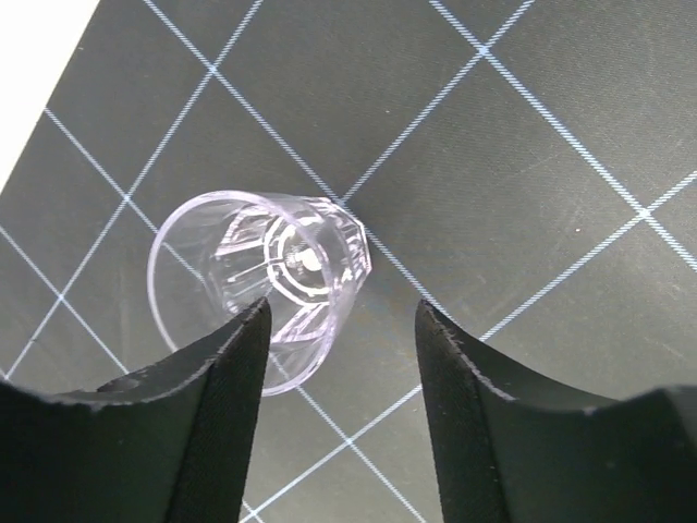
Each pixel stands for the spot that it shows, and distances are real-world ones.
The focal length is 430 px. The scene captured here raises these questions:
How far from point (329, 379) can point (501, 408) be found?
8.17 inches

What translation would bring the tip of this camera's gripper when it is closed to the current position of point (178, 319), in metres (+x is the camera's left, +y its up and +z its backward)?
(0.068, -0.006, -0.025)

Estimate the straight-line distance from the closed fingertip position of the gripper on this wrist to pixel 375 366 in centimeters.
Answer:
11.7

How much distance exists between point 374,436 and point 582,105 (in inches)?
8.50

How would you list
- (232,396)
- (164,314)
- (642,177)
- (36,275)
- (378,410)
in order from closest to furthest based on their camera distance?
(232,396)
(164,314)
(642,177)
(378,410)
(36,275)

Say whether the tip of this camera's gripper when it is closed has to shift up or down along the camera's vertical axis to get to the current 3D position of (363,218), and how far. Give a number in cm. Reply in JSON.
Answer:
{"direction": "up", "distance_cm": 4.2}

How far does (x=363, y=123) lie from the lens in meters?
0.23

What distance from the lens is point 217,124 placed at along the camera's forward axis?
256mm

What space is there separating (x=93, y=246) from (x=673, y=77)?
1.163ft

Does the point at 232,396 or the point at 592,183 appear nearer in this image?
the point at 232,396

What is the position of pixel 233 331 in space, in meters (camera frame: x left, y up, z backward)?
(0.031, -0.019, -0.115)

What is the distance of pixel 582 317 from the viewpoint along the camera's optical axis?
216mm

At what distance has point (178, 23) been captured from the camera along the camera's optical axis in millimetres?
251

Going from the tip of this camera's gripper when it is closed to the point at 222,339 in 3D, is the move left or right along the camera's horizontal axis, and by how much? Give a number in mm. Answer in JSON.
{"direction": "left", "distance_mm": 30}

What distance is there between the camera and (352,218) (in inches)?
9.49

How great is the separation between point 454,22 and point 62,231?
0.30 metres

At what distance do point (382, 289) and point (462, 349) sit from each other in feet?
0.47

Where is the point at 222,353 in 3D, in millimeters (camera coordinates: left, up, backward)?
(29, -21, -98)

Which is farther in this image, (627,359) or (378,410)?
(378,410)

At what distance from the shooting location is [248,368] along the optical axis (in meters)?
0.12

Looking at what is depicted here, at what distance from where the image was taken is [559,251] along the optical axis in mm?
213

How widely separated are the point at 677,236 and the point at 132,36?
322mm

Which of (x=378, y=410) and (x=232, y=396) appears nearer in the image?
(x=232, y=396)

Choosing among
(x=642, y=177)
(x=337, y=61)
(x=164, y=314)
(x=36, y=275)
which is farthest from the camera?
(x=36, y=275)

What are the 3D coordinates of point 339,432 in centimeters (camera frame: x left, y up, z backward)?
(0.7, -10.9, -27.2)

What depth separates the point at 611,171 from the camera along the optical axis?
0.20 m

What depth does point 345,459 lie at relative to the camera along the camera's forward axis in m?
0.28
